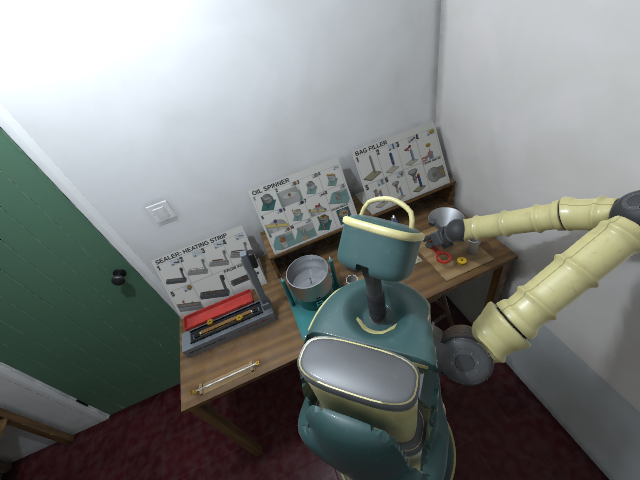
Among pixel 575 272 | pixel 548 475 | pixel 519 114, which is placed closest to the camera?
pixel 575 272

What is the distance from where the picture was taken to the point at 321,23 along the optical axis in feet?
3.557

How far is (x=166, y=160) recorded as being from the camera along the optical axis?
1178 mm

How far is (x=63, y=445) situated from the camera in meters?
1.941

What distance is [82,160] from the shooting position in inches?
42.60

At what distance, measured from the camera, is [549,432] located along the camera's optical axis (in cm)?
149.7

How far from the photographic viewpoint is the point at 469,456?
1.494 metres

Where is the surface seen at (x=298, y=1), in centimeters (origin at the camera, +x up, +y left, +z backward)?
(78.9, 7.1, -102.3)

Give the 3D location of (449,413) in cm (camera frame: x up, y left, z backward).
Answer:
(-91.9, -68.6, -163.8)

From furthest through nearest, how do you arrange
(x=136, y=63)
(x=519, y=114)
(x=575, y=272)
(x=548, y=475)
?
(x=548, y=475) → (x=519, y=114) → (x=136, y=63) → (x=575, y=272)

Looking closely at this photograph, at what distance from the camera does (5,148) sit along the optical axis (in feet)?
3.284

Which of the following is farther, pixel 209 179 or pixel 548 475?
pixel 548 475

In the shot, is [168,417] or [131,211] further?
[168,417]

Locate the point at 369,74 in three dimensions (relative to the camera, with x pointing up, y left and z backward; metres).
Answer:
(0.669, -0.200, -1.250)

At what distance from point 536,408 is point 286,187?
1.672 meters

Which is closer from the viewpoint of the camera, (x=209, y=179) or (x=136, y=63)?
(x=136, y=63)

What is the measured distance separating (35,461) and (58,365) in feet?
2.816

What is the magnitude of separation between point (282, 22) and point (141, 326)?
157.7cm

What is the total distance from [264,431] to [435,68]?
204.8 cm

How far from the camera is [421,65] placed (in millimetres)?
1304

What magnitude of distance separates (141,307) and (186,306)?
0.338 meters

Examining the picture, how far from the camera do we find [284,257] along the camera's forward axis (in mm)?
1584

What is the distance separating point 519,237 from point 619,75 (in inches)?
25.88
